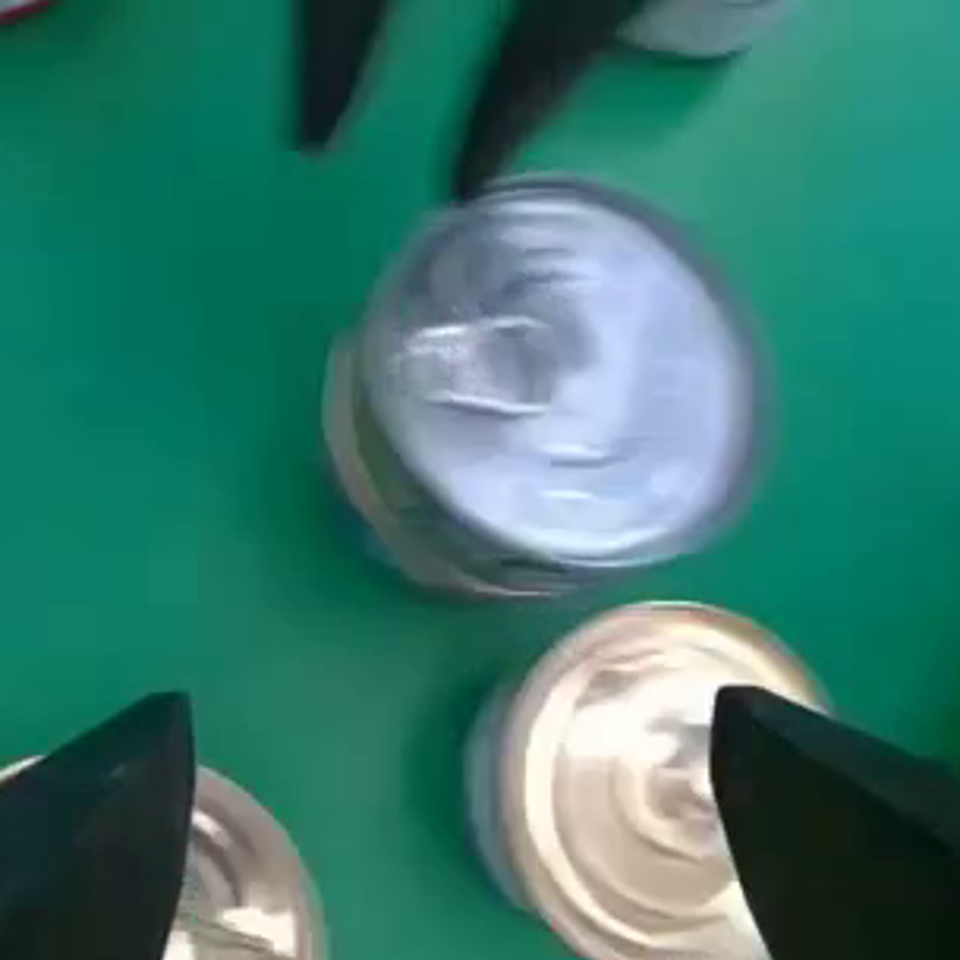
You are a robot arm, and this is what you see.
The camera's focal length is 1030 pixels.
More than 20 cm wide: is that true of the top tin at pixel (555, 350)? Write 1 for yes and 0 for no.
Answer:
0
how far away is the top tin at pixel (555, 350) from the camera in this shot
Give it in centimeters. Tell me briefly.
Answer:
The estimated depth of the top tin at pixel (555, 350) from the camera is 20.3 cm.
